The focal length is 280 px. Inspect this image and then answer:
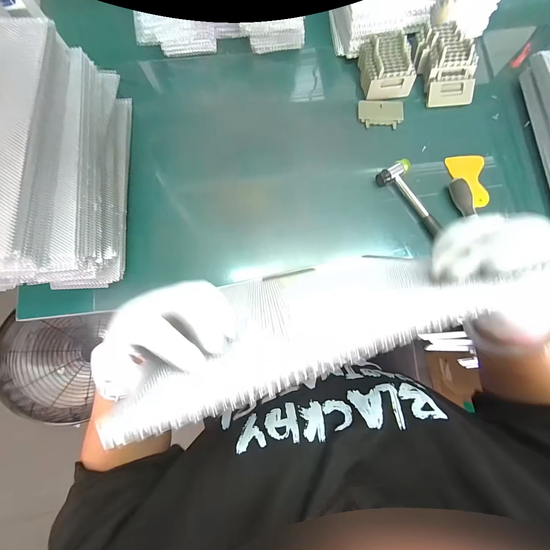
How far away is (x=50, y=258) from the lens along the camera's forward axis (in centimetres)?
37.0

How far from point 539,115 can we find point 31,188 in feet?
2.707

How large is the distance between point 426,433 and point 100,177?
53.7 centimetres

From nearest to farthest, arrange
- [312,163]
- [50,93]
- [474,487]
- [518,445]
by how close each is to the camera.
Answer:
1. [474,487]
2. [518,445]
3. [50,93]
4. [312,163]

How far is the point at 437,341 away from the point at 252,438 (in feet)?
1.776

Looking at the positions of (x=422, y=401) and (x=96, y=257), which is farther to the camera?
(x=96, y=257)

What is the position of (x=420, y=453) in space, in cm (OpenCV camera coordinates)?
(12.1, 14.9, 23.0)

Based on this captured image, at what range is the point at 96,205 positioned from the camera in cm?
41.8

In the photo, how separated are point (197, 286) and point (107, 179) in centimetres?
34.1

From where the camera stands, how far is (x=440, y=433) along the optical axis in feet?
0.778

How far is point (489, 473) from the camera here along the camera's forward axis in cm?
20.4

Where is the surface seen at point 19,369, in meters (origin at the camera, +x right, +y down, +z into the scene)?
(-0.719, 0.266, 0.776)

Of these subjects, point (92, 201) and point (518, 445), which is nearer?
point (518, 445)

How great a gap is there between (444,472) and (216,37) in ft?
2.444

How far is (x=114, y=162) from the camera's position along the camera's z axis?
1.541 feet

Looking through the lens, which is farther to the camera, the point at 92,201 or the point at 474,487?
the point at 92,201

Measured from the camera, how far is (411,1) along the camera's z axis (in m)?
0.519

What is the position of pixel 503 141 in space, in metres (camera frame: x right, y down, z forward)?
(0.475, -0.278, 0.574)

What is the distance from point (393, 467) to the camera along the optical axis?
22.5 centimetres

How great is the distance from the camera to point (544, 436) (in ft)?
0.767

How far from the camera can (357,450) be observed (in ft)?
0.791

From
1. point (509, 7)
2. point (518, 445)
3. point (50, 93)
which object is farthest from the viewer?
point (509, 7)

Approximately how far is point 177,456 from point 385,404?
212 mm
